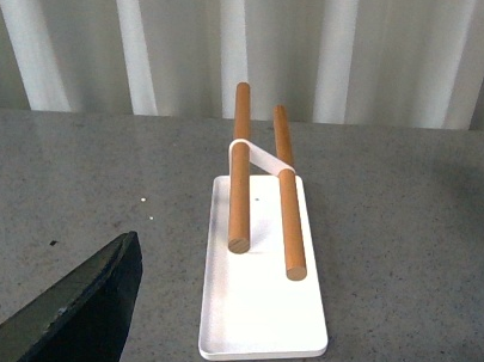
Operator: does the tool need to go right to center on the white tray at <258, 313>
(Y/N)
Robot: N.
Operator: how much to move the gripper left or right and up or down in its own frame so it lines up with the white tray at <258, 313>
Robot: Move 33 millimeters to the left and 262 millimeters down.
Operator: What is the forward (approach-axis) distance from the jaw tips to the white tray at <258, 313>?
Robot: About 214 millimeters, forward only.
